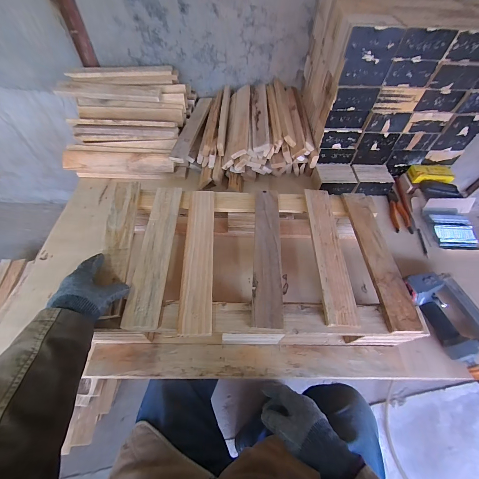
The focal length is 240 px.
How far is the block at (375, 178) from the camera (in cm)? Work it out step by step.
Edge pixels: (357, 180), (394, 180)
Actual size ≈ 12.4 cm
Apparent size = 394 - 357 = 37 px
Depth = focal length * actual size / apparent size = 240 * 12.4 / 37 = 80.4 cm
